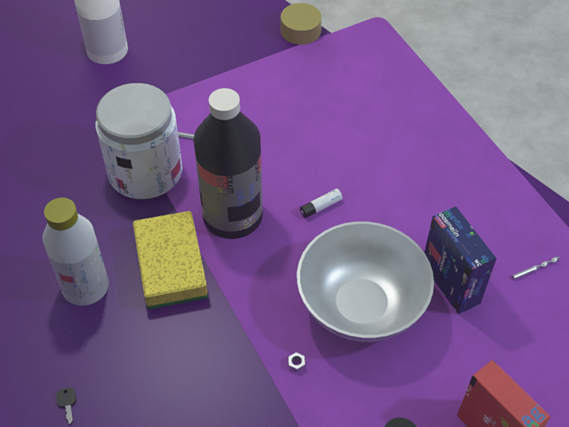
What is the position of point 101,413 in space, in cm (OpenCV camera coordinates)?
(-18.1, 19.7, 88.4)

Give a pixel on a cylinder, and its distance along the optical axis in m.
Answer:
(301, 23), 1.179 m

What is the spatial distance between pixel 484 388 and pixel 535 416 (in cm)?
4.9

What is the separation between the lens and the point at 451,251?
0.91 meters

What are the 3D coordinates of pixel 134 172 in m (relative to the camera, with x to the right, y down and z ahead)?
(-0.166, -0.045, 0.993)

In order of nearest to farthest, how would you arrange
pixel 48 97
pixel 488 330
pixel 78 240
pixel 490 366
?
1. pixel 490 366
2. pixel 78 240
3. pixel 488 330
4. pixel 48 97

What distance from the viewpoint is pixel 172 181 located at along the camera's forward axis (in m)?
1.03

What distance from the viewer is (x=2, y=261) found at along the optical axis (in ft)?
3.24

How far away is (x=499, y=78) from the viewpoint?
2.11m

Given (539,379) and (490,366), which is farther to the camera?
(539,379)

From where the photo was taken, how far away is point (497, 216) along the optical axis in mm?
1026

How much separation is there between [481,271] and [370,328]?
130 millimetres

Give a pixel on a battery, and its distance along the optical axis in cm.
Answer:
[321,203], 102.0 cm

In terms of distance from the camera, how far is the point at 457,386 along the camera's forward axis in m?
0.90

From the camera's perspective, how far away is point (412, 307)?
93.2cm

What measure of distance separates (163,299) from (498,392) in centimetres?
35.6

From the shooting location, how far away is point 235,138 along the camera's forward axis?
0.89m

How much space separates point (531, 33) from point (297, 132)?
1.29 metres
